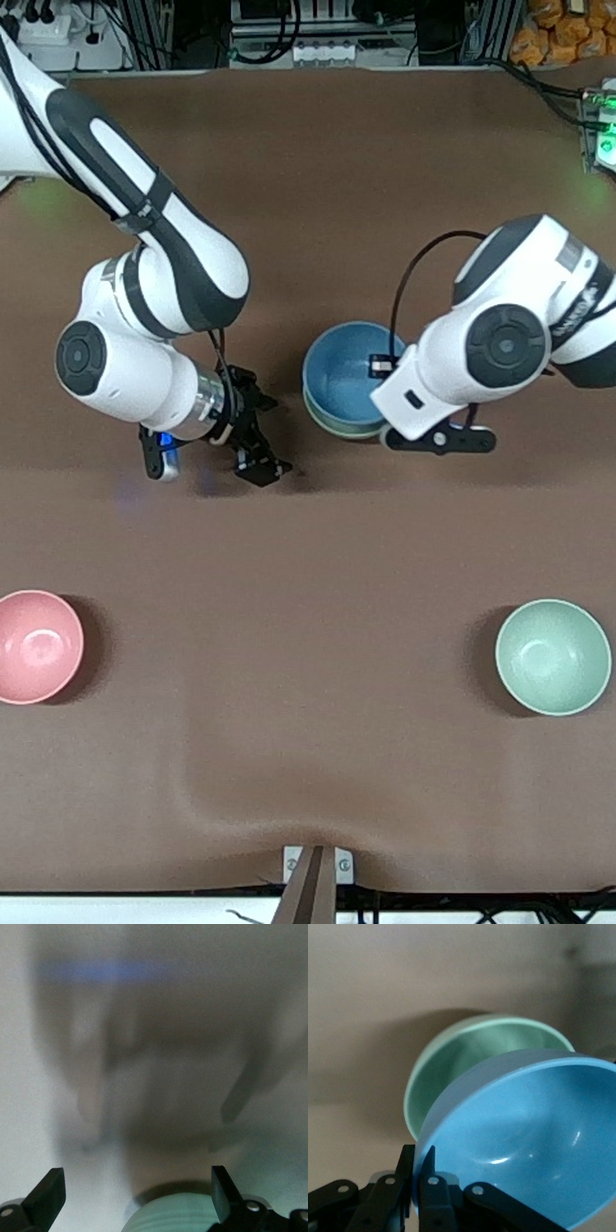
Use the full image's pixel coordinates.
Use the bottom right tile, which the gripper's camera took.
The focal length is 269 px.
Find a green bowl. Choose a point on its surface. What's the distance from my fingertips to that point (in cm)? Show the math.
Where the fingertips would meet: pixel (418, 1170), depth ≈ 16.4 cm
Green bowl: pixel (453, 1063), depth ≈ 22.8 cm
Ahead = object depth − fingertip depth = 22.8 − 16.4 = 6.4 cm
Right of the fingertips ≈ 2.6 cm
Down from the fingertips ≈ -6.7 cm
Total distance = √(ahead² + right² + down²) = √(6.4² + 2.6² + (-6.7)²) = 9.6 cm
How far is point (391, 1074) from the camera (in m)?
0.235
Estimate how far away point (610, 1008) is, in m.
0.228
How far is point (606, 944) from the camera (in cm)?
20.1
